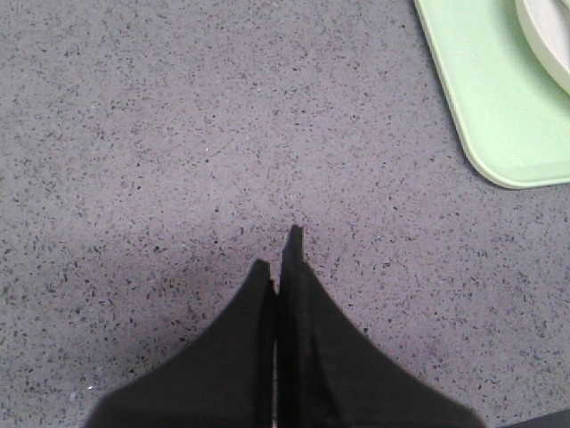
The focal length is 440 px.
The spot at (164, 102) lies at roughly 284 mm from the camera.
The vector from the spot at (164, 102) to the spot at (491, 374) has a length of 256 mm.
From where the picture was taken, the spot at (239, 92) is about 295 mm away.
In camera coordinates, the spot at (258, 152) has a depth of 282 mm.
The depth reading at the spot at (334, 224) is 272 mm.
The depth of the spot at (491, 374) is 251 mm.
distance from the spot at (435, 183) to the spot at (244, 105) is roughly 137 mm
